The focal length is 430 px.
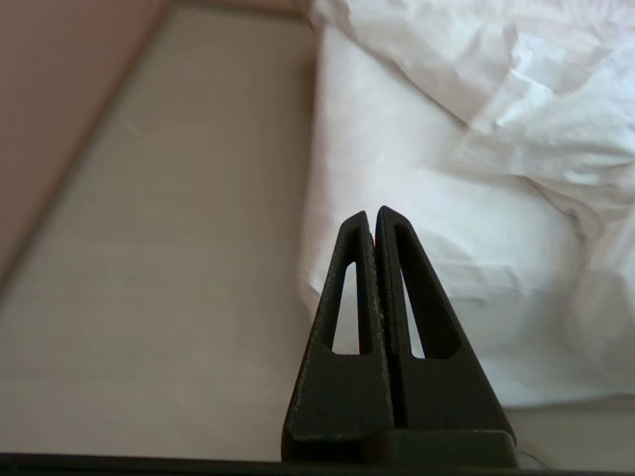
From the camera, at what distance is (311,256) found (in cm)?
60.1

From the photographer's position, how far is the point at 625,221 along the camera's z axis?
475mm

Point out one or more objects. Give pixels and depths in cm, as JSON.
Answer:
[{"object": "duvet", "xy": [572, 132], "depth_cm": 50.6}, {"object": "bed", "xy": [439, 218], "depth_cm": 58.0}]

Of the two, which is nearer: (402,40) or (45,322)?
(402,40)

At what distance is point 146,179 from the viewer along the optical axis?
1.389 metres

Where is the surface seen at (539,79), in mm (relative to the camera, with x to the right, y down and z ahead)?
(316, -225, 595)

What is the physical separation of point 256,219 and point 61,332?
0.597 meters

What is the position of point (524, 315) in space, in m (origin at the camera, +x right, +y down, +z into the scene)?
(0.294, 0.109, 0.592)

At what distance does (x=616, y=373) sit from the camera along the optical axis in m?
0.583

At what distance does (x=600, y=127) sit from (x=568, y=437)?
0.743 metres

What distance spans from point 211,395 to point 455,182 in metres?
0.690

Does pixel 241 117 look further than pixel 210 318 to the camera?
Yes

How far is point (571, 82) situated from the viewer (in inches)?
21.82

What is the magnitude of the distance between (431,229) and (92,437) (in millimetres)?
759

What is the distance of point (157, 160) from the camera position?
57.67 inches

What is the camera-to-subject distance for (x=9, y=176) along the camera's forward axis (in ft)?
3.305

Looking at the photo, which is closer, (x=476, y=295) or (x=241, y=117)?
(x=476, y=295)

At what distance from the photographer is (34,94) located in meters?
1.080
